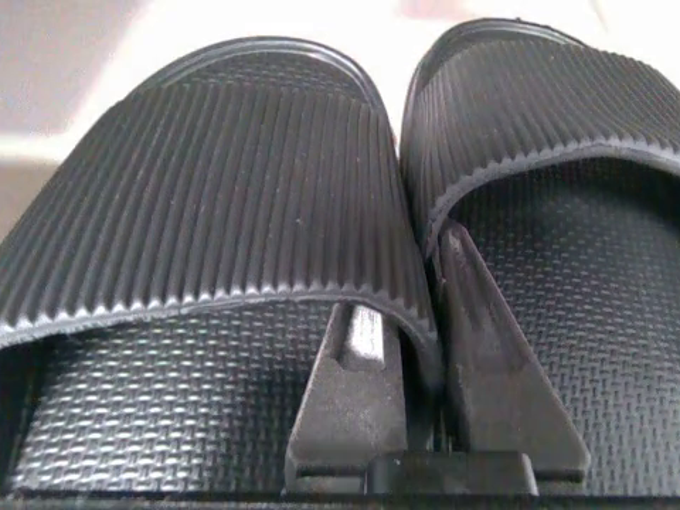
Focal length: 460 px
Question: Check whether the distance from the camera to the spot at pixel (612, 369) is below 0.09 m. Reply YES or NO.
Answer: NO

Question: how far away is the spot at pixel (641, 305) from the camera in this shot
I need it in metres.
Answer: 0.196

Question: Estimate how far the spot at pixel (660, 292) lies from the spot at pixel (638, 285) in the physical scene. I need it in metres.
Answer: 0.011

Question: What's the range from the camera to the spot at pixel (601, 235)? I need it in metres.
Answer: 0.207

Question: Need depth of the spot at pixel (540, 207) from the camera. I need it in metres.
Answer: 0.206

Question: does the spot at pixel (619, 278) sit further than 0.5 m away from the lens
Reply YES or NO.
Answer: NO

